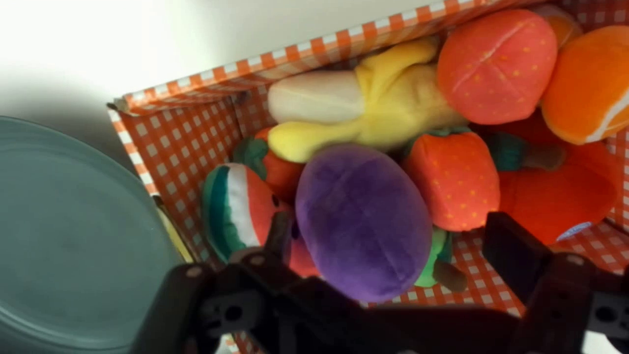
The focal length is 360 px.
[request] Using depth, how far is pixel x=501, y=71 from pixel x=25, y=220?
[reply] 36.3 centimetres
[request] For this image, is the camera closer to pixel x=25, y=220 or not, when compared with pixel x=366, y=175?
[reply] No
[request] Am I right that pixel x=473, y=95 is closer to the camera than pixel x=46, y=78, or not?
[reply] Yes
